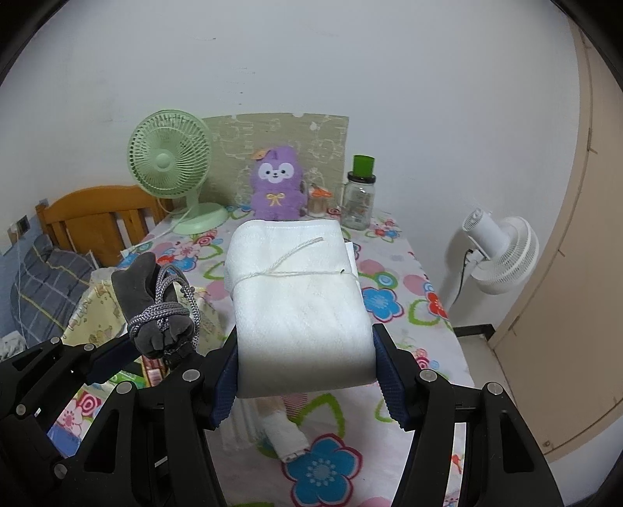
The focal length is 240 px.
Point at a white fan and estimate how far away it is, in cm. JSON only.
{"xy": [502, 259], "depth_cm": 56.2}
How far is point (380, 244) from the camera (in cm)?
55.5
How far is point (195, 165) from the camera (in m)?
0.446
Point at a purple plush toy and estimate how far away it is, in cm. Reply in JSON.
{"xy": [277, 197], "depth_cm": 57.2}
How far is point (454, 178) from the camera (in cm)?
64.5
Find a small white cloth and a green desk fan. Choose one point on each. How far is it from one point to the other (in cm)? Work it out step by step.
Small white cloth: at (303, 328), depth ≈ 10.2 cm
Green desk fan: at (169, 159), depth ≈ 40.8 cm
Gap across the image ≈ 38.8 cm
Depth gap = 40.8 - 10.2 = 30.6 cm
Total distance = √(gap across the image² + depth gap²) = √(38.8² + 30.6²) = 49.4 cm
